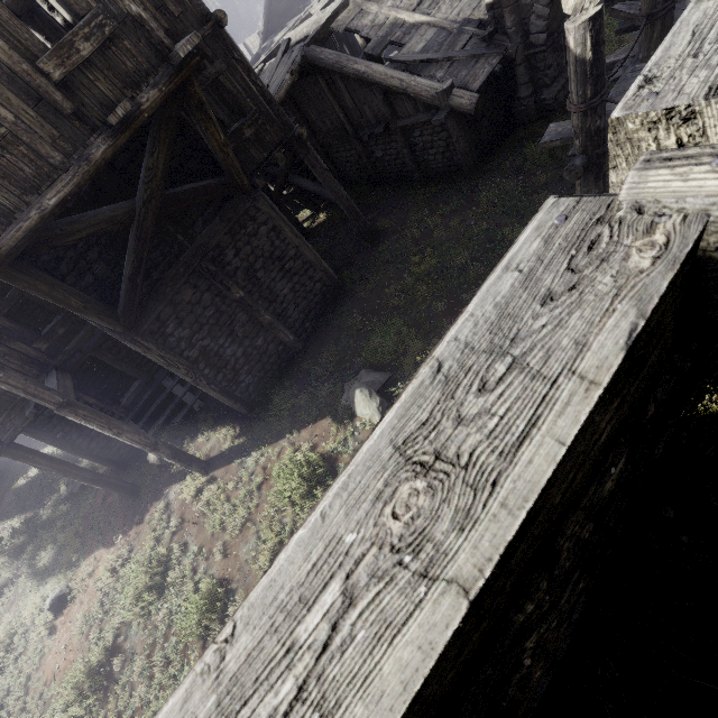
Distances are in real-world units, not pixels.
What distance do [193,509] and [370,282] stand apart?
8.74 metres

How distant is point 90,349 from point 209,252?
4836mm

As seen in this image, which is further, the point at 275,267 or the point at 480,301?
the point at 275,267

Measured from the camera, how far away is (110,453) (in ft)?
45.5

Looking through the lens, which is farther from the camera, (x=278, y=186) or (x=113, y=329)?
(x=278, y=186)

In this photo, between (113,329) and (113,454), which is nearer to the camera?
(113,329)

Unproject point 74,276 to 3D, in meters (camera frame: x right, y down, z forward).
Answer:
(-6.29, -1.82, 7.95)

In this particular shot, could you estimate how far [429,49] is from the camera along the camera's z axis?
11.6 m

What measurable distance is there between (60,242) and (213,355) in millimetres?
4522

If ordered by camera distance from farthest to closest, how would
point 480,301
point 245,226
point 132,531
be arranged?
point 132,531 > point 245,226 > point 480,301

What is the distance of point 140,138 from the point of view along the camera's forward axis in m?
7.99

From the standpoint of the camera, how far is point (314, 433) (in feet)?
30.8

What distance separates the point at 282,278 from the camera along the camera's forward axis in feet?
36.1

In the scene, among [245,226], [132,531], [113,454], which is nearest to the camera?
[245,226]

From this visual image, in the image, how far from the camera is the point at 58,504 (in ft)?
51.5

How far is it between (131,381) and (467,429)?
18.5m

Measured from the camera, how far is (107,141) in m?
5.95

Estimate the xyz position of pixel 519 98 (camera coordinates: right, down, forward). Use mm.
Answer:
(5381, -8719, 12000)

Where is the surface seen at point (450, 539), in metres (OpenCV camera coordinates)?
(0.17, 0.33, 0.66)

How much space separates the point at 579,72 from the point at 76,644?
17.1 m

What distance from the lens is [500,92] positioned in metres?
12.2

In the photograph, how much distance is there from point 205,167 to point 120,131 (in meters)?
3.05

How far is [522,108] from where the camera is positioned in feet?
40.0
